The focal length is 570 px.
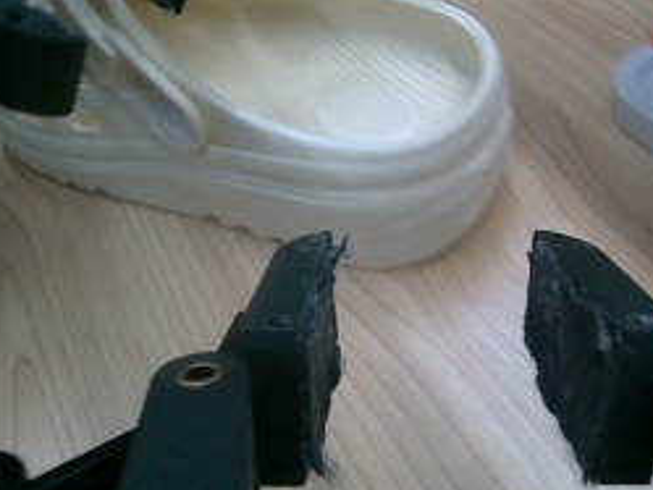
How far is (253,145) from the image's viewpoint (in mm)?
179

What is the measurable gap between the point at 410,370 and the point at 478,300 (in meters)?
0.033

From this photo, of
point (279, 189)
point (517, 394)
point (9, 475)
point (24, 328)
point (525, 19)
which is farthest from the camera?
point (525, 19)

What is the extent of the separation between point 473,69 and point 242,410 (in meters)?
0.150

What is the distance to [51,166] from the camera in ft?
0.840

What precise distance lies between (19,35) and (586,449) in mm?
120

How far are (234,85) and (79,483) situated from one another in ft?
0.617

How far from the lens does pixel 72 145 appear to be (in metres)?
0.236

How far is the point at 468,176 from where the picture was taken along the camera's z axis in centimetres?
17.4

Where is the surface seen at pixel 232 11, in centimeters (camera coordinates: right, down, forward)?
(-3.7, -9.4, 23.6)

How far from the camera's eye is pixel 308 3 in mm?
218

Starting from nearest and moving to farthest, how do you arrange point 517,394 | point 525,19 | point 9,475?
point 9,475
point 517,394
point 525,19

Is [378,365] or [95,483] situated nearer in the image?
[95,483]

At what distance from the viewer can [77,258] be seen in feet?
0.785

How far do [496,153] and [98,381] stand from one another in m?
0.155

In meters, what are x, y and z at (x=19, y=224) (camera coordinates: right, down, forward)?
(-0.130, -0.009, 0.259)

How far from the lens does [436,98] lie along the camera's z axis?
194mm

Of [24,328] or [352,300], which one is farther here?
[24,328]

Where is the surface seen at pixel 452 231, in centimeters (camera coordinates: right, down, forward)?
(4.3, -0.4, 19.1)

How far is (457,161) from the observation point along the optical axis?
0.168 meters

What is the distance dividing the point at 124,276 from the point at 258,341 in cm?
16.9

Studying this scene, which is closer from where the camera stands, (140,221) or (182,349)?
(182,349)

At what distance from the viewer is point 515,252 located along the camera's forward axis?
19.1cm
